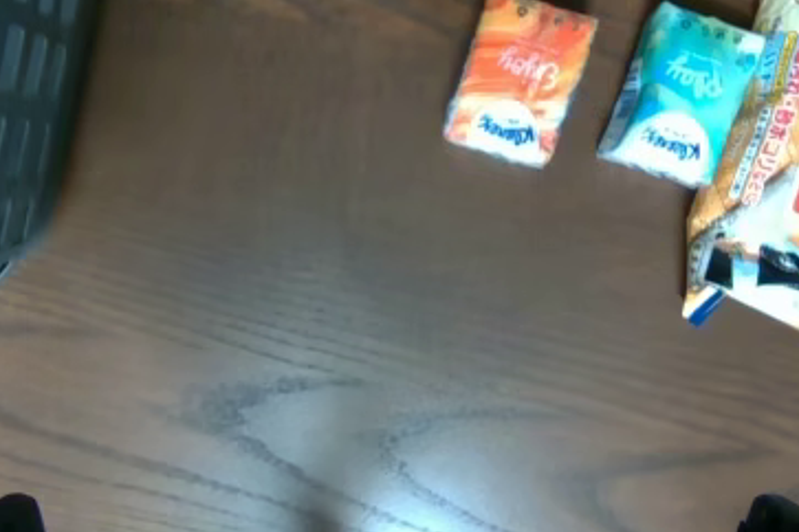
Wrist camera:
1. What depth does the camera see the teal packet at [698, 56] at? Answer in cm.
33
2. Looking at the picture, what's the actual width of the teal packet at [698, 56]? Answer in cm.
5
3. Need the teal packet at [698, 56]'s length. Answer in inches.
3
